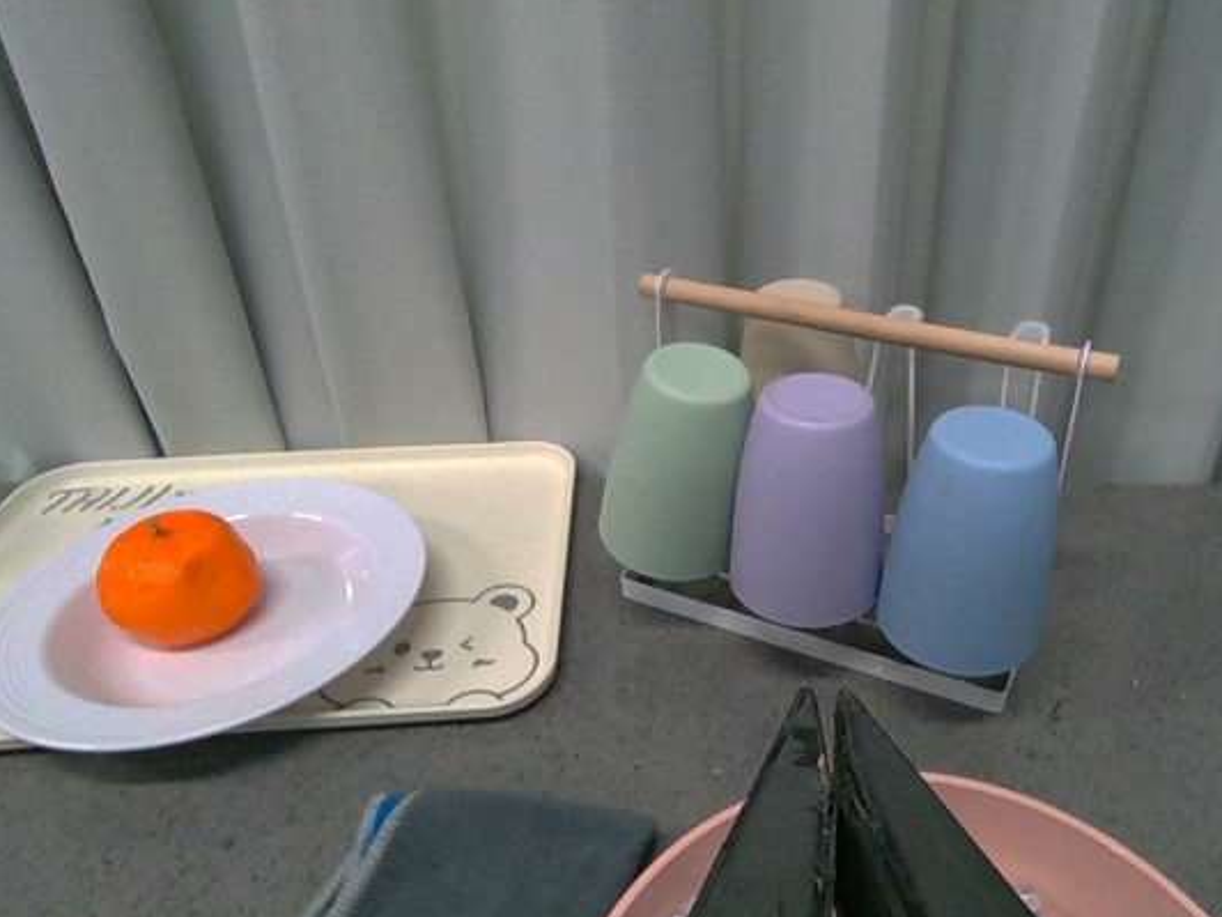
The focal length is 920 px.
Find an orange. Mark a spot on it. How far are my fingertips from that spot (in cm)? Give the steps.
Where the fingertips would meet: pixel (798, 713), depth ≈ 10.0 cm
Orange: pixel (178, 575), depth ≈ 47.7 cm
Forward = object depth - fingertip depth = 47.7 - 10.0 = 37.7 cm
Right of the fingertips ≈ -29.6 cm
Down from the fingertips ≈ 1.3 cm
Total distance = √(forward² + right² + down²) = √(37.7² + (-29.6)² + 1.3²) = 47.9 cm
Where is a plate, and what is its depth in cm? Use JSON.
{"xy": [79, 686], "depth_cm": 46.0}
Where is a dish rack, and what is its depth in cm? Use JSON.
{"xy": [855, 646], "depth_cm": 50.3}
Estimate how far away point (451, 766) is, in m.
0.447
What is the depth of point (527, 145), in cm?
55.0
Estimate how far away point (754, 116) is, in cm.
56.2
